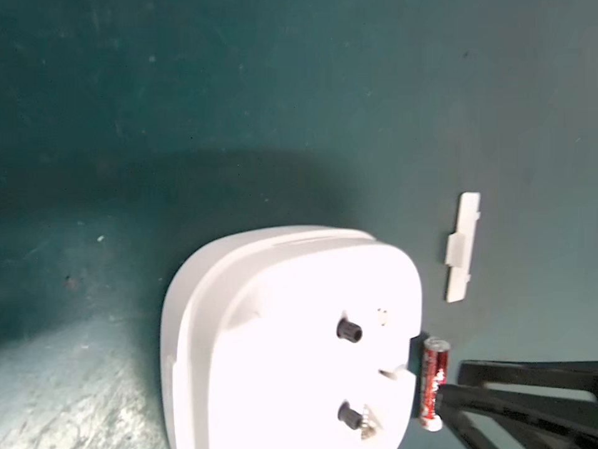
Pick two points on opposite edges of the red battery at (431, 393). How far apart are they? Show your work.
True size ≈ 5.0 cm
Edge pixels: (428, 429), (437, 337)
Size in pixels = √((437 − 428)² + (429 − 337)²) = 92 px
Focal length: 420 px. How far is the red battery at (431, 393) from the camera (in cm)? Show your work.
Distance from the camera = focal length × true size ÷ size in pixels = 420 × 5.0 ÷ 92 = 22.8 cm
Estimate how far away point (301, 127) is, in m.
0.153
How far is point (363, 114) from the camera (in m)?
0.169
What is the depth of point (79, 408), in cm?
12.6
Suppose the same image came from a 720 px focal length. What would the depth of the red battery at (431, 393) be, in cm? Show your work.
Distance from the camera = focal length × true size ÷ size in pixels = 720 × 5.0 ÷ 92 = 39.1 cm
